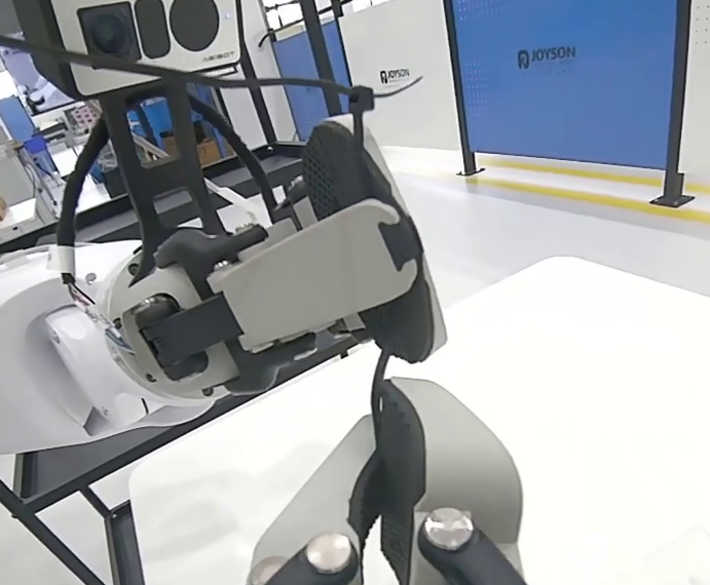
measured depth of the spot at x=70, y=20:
154 mm.
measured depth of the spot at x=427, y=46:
3721 mm.
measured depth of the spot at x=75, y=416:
279 mm.
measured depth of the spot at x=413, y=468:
89 mm.
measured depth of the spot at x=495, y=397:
432 mm.
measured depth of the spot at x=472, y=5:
3082 mm.
